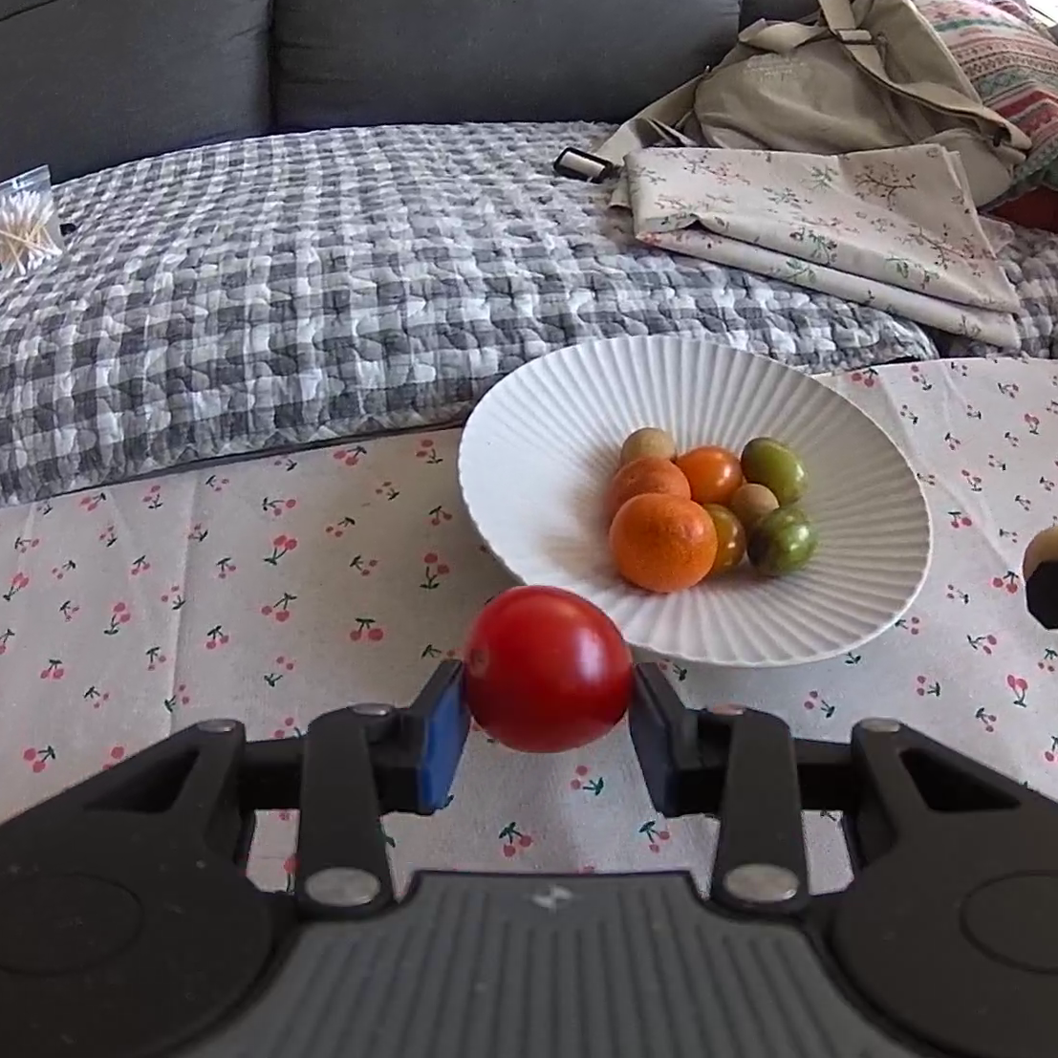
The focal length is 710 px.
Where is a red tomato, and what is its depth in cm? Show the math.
Location: (547, 662)
Opposite edges: (465, 669), (632, 669)
Size in pixels = 632 - 465 = 167 px
Physical size ≈ 3.4 cm
Distance from the camera = focal length · physical size / size in pixels = 710 · 3.4 / 167 = 14.5 cm
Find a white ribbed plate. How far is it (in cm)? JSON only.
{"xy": [541, 442], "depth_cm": 33.8}
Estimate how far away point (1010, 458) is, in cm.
38.1
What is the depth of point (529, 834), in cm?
23.0
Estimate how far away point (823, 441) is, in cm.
35.0
